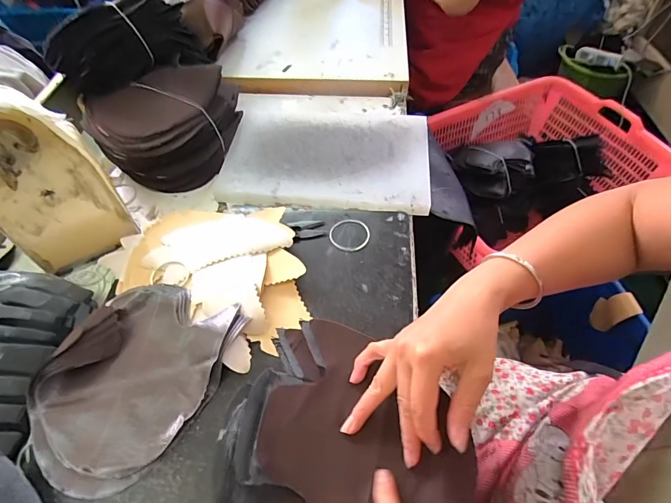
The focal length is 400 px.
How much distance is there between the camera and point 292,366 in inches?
14.76

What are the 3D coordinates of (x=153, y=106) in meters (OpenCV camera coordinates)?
(-0.249, -0.199, 0.545)

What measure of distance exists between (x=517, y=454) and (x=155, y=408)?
34.0 cm

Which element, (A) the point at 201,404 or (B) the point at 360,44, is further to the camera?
(B) the point at 360,44

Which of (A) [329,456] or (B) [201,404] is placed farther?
(B) [201,404]

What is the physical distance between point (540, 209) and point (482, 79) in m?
0.392

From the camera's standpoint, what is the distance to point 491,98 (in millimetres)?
898

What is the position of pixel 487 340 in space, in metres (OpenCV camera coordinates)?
(0.117, 0.068, 0.306)

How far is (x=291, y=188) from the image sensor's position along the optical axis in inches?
21.11

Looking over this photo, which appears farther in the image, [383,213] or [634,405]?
[383,213]

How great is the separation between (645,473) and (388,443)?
0.556 ft

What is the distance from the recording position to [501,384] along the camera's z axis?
0.436 metres

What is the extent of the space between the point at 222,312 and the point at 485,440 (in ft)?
0.975

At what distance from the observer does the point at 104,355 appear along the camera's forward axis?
39.0 cm

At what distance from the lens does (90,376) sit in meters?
0.383

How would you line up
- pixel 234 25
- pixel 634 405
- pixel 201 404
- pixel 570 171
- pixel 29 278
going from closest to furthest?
pixel 634 405 < pixel 201 404 < pixel 29 278 < pixel 234 25 < pixel 570 171

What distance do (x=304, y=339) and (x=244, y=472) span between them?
0.124m

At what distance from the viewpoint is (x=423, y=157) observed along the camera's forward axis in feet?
1.877

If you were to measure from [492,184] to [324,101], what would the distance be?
0.351 m

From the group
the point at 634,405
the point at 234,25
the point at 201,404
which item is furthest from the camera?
the point at 234,25

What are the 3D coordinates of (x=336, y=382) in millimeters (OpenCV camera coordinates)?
(1, 118, 359)

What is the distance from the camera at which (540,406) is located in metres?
0.407

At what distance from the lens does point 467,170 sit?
774 millimetres
